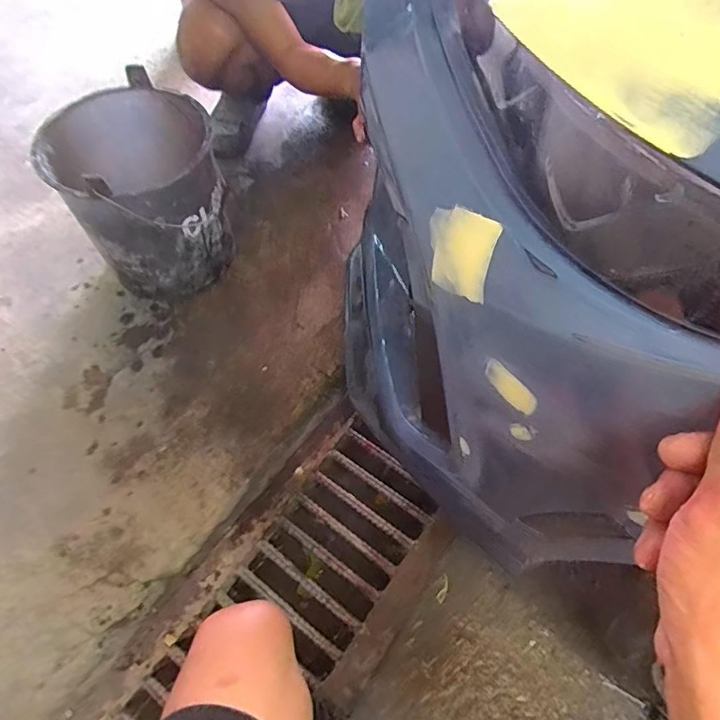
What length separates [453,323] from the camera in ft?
1.258

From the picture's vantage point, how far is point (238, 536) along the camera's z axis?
828 millimetres

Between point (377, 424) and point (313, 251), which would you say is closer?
point (377, 424)

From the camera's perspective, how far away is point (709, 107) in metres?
0.198

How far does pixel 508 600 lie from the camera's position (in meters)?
0.769

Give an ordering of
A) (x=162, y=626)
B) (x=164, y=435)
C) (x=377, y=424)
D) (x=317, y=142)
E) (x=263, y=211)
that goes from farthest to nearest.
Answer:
(x=317, y=142)
(x=263, y=211)
(x=164, y=435)
(x=162, y=626)
(x=377, y=424)

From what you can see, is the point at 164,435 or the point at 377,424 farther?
the point at 164,435

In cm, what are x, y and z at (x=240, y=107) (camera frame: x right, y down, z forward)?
(-28.8, -60.6, 118.7)

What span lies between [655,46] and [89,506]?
94.8 centimetres

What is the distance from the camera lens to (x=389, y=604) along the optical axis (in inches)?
30.35

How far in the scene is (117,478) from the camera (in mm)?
870

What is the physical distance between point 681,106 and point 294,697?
605mm

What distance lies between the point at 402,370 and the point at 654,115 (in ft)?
1.578

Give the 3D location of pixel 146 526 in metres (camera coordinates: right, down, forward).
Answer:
(-0.363, 0.283, 0.842)

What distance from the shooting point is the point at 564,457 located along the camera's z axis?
1.201ft

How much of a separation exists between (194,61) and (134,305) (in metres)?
0.516

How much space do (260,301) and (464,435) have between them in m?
0.685

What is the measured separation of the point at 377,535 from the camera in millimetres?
957

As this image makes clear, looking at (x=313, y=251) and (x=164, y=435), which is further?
(x=313, y=251)

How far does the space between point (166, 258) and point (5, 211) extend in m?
0.696

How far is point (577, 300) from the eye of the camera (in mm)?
289

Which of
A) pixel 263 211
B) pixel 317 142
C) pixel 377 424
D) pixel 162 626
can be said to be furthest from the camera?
pixel 317 142

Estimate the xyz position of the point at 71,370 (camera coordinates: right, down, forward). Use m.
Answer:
(-0.581, 0.021, 0.994)
